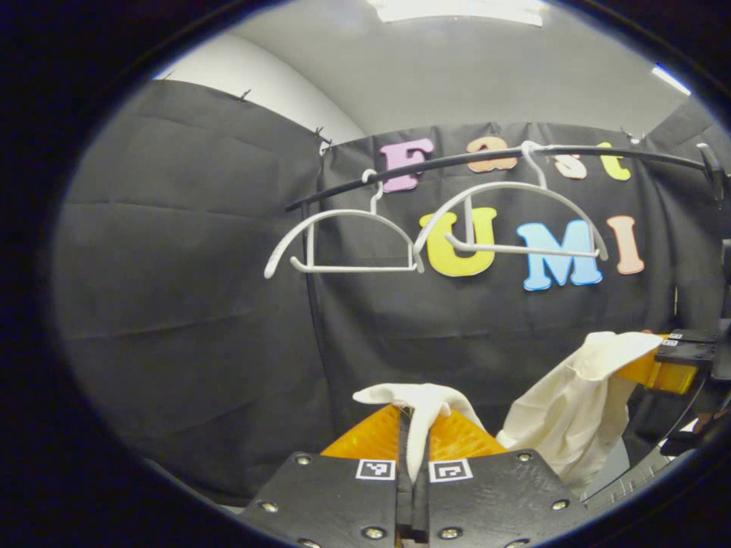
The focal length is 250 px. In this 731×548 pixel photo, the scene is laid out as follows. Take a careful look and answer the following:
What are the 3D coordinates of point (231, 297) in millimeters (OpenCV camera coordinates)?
(-459, 87, 736)

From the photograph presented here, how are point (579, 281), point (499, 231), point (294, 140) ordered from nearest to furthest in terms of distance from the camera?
1. point (579, 281)
2. point (499, 231)
3. point (294, 140)

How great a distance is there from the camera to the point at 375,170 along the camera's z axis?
1132mm

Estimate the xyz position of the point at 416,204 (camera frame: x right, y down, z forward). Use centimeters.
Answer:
(21.0, -34.4, 99.6)

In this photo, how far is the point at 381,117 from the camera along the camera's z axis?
2219 mm

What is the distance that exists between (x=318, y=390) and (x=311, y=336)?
27.2cm

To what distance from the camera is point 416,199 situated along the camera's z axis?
999 millimetres

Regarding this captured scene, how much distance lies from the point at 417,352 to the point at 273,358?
1.809ft

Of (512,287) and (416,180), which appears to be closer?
(512,287)

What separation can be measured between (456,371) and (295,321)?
664mm

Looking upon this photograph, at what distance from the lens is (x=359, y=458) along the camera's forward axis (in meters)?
0.073

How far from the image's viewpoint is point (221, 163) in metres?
0.723

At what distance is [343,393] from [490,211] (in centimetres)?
110.8

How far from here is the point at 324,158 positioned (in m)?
1.263

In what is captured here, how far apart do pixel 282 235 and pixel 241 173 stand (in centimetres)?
35.4

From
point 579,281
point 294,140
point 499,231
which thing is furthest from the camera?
point 294,140

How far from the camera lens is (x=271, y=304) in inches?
34.23

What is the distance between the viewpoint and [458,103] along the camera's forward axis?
1.778 m

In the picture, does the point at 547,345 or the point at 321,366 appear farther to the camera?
the point at 321,366

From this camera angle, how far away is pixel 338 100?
6.334ft

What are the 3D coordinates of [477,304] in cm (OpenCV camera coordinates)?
(39.4, 12.3, 79.4)

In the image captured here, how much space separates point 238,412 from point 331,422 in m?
0.463

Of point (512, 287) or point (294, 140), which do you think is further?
point (294, 140)
